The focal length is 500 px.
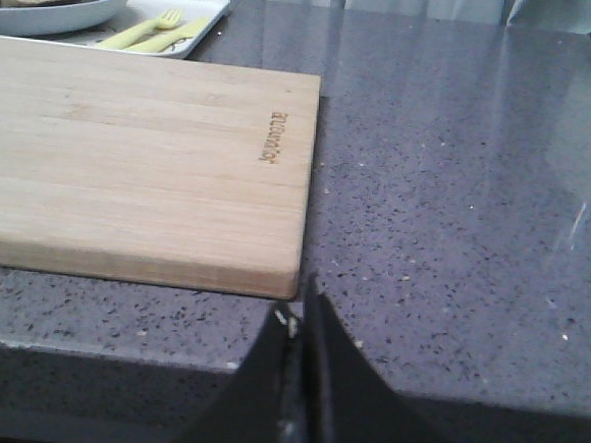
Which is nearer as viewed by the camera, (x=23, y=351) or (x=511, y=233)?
(x=23, y=351)

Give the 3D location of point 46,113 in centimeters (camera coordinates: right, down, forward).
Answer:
(-14.7, -6.4, 29.5)

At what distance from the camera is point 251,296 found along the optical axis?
0.686ft

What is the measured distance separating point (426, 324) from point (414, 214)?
0.081m

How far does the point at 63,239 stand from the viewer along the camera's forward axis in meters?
0.203

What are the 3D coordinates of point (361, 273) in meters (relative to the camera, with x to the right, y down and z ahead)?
(0.029, 0.023, 0.226)

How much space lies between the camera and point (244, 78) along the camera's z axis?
373 mm

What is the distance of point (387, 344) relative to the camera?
194mm

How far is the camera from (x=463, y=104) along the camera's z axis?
425 millimetres

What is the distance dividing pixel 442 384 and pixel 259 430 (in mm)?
130

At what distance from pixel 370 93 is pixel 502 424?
0.304 meters

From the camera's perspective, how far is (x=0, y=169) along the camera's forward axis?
0.241m

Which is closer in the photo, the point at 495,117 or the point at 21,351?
the point at 21,351

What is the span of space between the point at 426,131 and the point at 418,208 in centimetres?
11.2

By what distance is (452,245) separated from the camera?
251 millimetres

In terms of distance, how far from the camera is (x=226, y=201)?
23.7cm

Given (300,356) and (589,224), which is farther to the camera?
(589,224)

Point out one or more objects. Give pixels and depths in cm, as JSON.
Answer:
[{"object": "wooden cutting board", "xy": [131, 152], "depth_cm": 26.6}]
